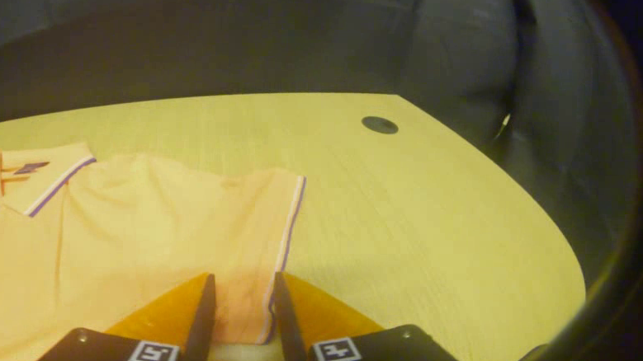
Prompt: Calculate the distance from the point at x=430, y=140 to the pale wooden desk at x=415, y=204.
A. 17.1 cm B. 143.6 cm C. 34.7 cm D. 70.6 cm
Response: A

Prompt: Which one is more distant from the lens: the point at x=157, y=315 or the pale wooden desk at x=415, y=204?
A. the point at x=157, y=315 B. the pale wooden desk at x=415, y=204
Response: B

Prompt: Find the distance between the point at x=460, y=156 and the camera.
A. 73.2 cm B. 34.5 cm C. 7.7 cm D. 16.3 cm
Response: B

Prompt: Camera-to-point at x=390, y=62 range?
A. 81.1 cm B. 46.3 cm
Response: B

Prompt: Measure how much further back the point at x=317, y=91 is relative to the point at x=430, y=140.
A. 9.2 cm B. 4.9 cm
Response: A

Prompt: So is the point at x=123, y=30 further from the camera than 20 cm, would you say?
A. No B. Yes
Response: B

